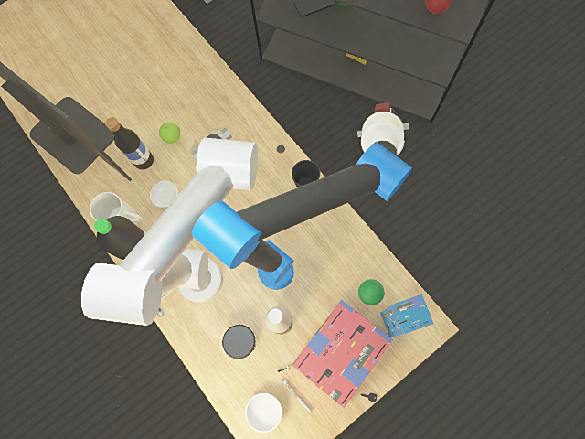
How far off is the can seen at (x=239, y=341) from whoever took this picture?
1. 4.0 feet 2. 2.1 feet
1
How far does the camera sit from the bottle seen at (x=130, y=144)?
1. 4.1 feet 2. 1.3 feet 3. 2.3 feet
1
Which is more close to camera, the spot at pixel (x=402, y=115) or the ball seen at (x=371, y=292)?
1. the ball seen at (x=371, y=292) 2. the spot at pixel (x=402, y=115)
1
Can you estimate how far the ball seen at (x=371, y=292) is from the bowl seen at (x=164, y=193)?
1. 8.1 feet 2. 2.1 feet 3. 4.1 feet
2
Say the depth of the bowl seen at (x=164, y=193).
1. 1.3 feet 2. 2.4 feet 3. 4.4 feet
3
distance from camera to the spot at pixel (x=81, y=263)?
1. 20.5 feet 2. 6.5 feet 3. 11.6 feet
2
